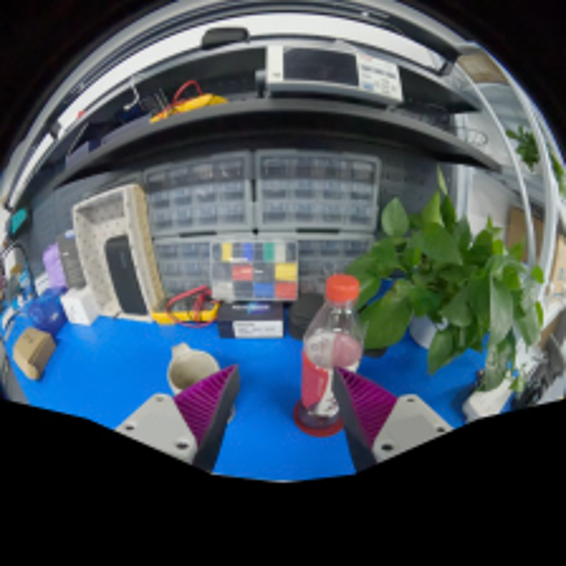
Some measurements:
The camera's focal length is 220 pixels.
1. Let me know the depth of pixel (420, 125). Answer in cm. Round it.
Approximately 25 cm
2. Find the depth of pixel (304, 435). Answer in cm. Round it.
Approximately 26 cm
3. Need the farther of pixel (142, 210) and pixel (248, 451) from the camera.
Pixel (142, 210)
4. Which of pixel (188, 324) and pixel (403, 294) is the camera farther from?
Pixel (188, 324)
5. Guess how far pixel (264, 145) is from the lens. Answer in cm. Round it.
Approximately 53 cm
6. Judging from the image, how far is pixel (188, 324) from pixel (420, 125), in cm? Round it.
Approximately 63 cm
